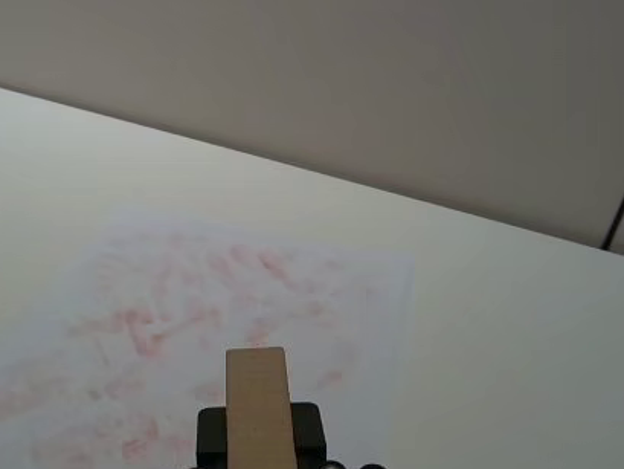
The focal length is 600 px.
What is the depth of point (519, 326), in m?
0.337
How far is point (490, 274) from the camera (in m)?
0.374
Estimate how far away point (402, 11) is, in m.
0.389
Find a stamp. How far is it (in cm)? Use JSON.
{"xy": [261, 430], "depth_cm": 15.2}
